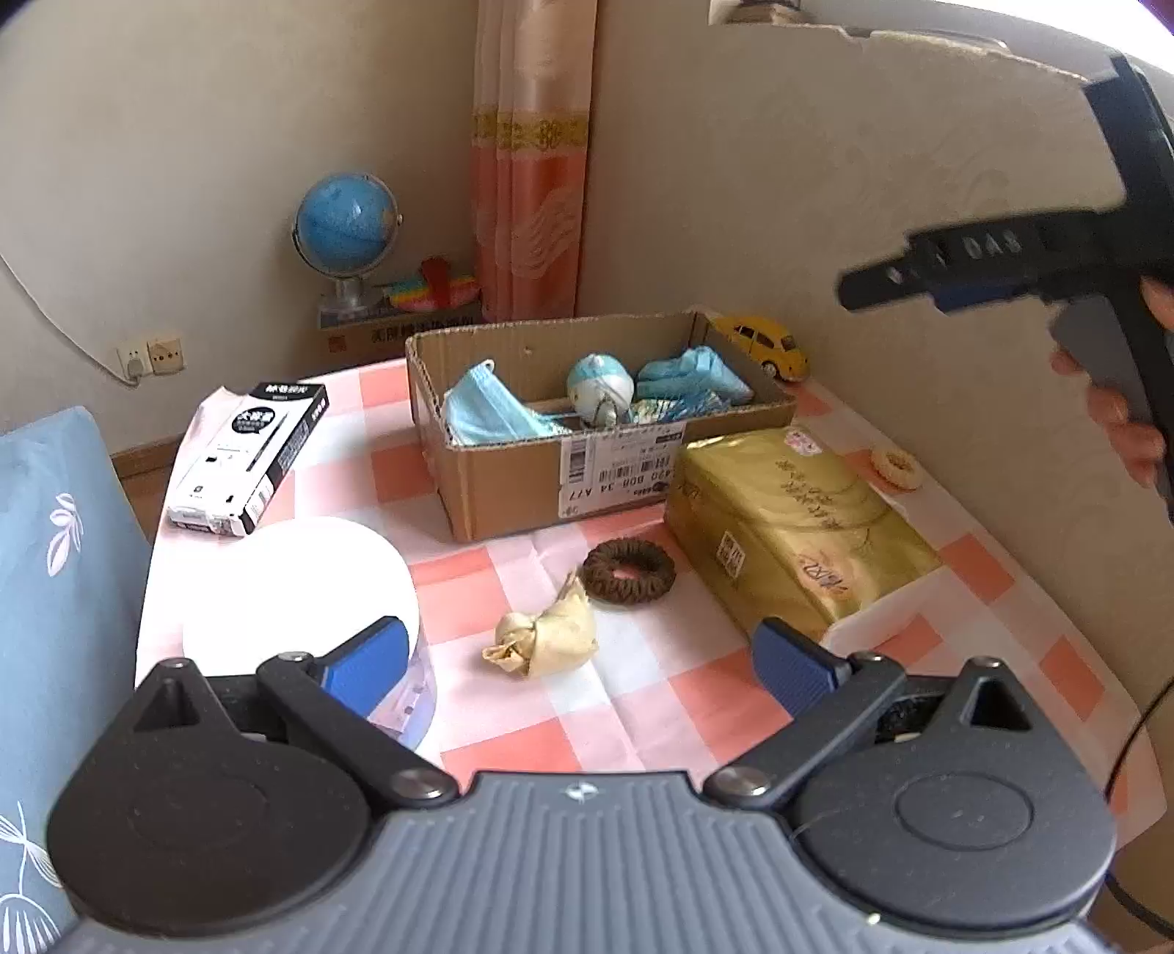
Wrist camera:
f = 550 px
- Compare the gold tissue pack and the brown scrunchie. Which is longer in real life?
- the gold tissue pack
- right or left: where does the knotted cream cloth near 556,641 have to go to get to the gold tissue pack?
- right
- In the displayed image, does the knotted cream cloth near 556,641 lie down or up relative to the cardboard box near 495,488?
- down
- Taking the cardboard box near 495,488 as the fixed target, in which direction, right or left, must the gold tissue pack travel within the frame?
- left
